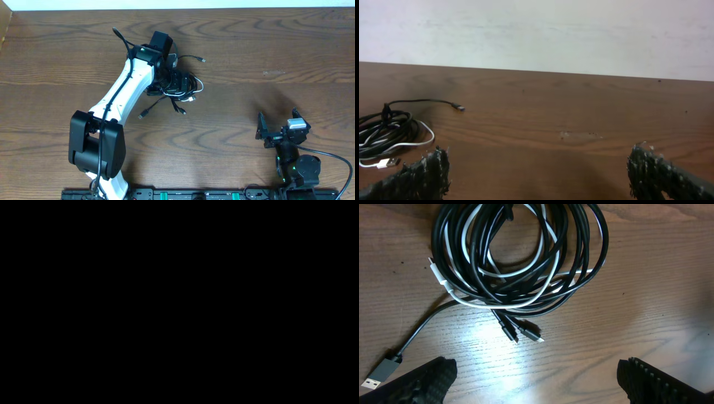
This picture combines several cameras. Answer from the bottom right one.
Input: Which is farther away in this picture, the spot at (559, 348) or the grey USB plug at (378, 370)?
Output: The spot at (559, 348).
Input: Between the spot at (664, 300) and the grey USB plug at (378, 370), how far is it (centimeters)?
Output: 34.5 centimeters.
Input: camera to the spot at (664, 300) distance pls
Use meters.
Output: 0.256 meters.
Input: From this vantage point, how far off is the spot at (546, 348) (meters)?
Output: 0.221 meters.
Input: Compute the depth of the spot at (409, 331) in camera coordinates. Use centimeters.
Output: 16.4 centimeters.
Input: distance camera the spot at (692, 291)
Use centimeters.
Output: 26.7 centimeters.
